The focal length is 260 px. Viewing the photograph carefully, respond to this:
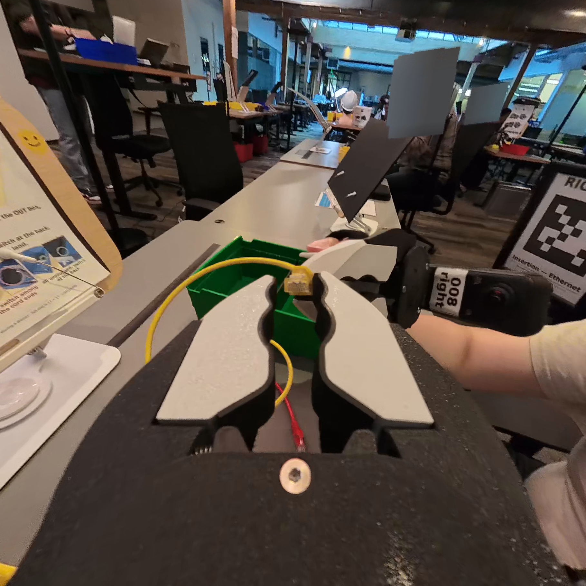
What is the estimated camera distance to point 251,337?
8.7 centimetres

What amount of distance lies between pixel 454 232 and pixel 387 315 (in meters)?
3.324

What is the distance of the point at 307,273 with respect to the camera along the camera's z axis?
134 mm

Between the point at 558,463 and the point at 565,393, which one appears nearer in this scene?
the point at 565,393

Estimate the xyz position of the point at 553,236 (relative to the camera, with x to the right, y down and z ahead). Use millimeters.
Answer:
(665, -144, 647)

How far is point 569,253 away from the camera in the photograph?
619 millimetres

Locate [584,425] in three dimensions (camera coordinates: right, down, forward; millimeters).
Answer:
(393, 180, 338)

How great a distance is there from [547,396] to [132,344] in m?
0.630

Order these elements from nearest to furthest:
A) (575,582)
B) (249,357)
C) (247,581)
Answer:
(247,581)
(249,357)
(575,582)

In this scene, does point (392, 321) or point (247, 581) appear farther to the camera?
point (392, 321)

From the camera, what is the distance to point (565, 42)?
4.354 meters

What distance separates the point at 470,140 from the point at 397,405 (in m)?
2.173

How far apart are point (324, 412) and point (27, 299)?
0.355 m

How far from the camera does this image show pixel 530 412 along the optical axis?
1.757 ft

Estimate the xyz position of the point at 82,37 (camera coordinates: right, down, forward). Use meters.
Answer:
(-1.325, -1.605, 1.678)

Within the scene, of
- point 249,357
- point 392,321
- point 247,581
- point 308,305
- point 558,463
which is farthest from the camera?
point 558,463

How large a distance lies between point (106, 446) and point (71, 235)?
1.222 ft

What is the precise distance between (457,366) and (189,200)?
50.24 inches

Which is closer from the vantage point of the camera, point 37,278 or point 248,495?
point 248,495

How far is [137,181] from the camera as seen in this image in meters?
2.747

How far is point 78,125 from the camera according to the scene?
149.5 centimetres

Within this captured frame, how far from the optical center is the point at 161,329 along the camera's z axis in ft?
1.576

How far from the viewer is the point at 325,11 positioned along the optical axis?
196.33 inches
